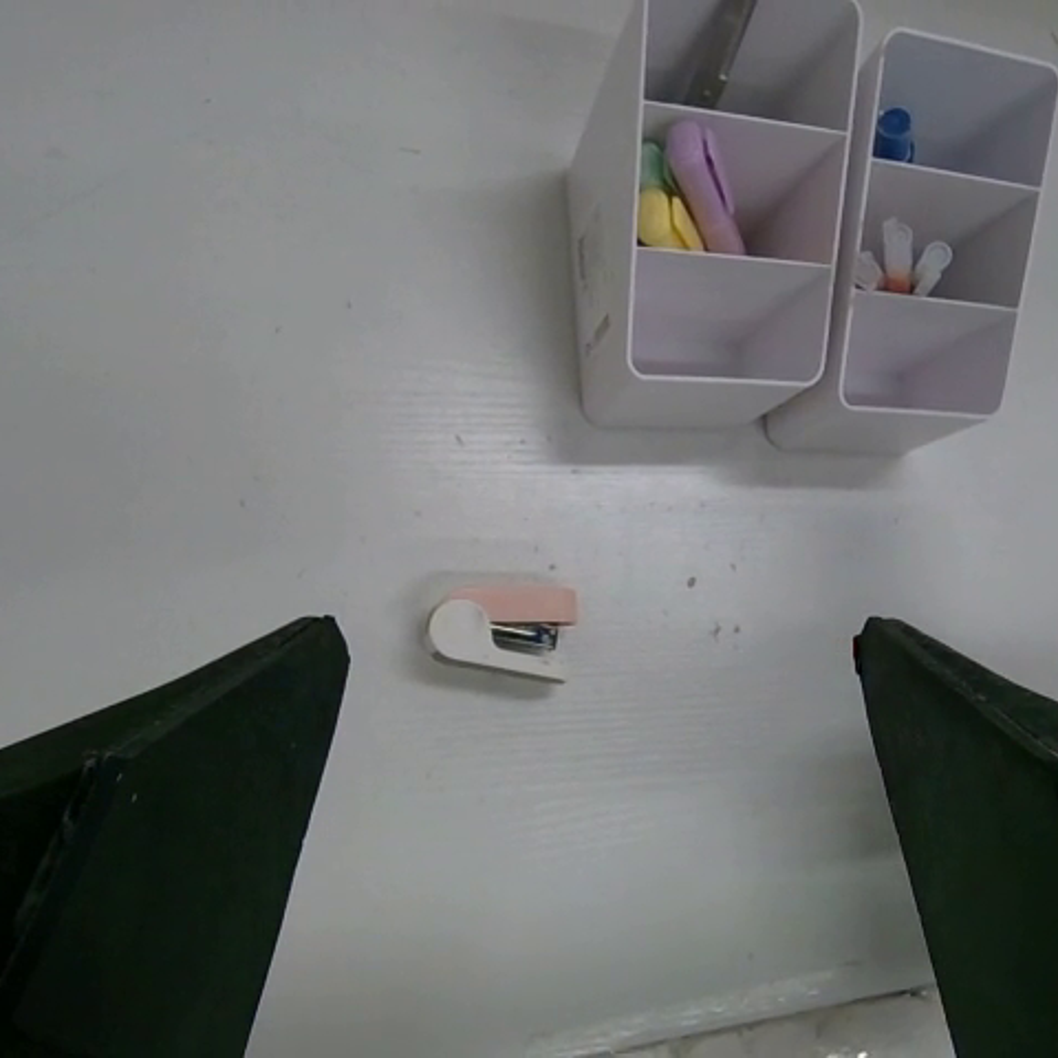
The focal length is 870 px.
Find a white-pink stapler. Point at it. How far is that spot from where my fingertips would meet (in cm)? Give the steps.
Where the fingertips would meet: pixel (600, 635), depth ≈ 14.9 cm
White-pink stapler: pixel (499, 627), depth ≈ 37.0 cm
Forward = object depth − fingertip depth = 37.0 − 14.9 = 22.1 cm
Right of the fingertips ≈ -5.2 cm
Down from the fingertips ≈ 2.0 cm
Total distance = √(forward² + right² + down²) = √(22.1² + (-5.2)² + 2.0²) = 22.8 cm
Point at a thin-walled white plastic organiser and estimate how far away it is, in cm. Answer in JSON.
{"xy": [695, 340], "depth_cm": 43.4}
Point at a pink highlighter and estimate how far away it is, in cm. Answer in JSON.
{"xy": [695, 159], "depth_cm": 33.5}
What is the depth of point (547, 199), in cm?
43.8
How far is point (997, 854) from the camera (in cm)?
9.6
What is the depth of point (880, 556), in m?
0.464
